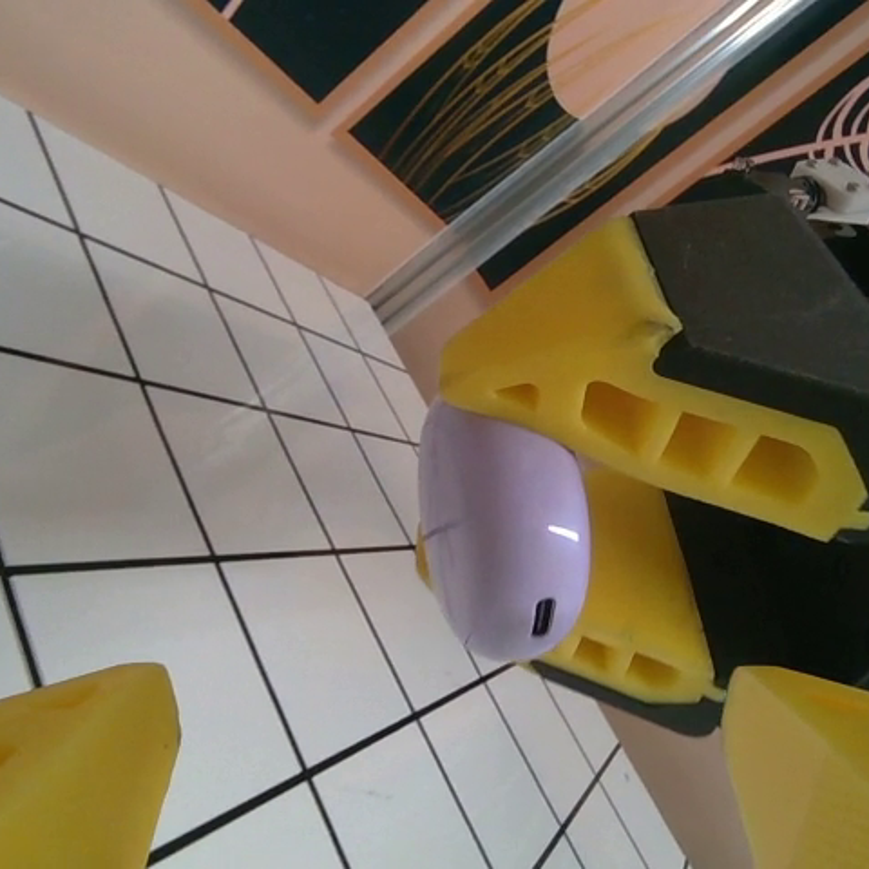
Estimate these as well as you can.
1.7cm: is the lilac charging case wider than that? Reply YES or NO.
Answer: YES
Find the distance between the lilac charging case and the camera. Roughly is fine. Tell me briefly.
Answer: Approximately 11cm.
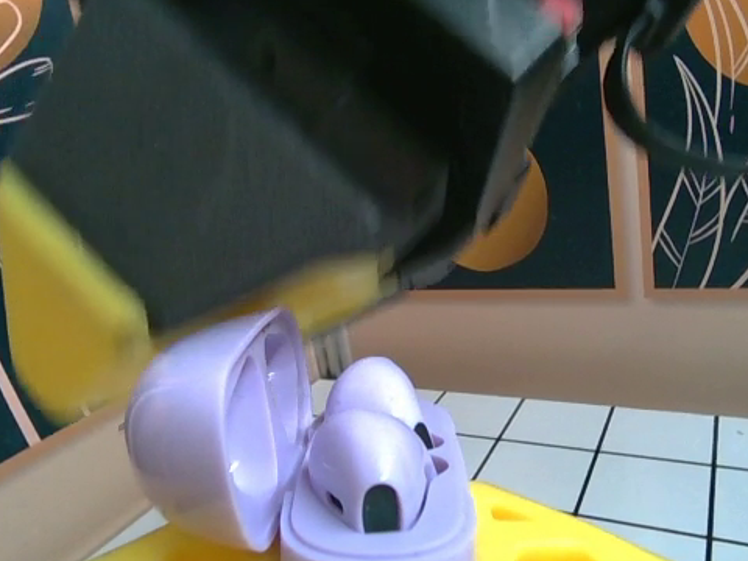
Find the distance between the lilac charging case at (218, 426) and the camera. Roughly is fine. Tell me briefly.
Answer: Approximately 6cm.
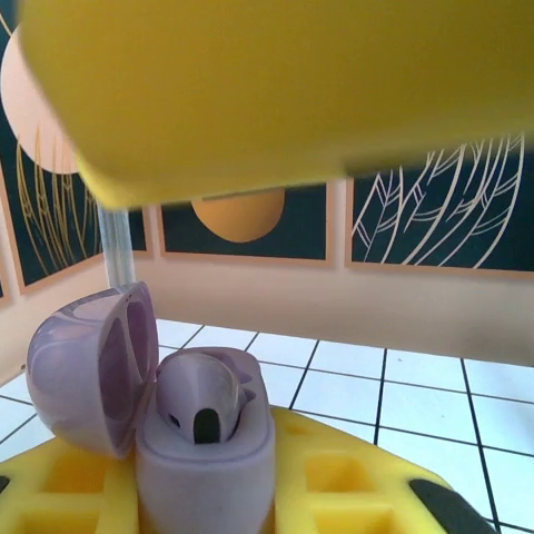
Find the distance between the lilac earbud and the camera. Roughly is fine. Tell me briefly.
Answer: Approximately 6cm.
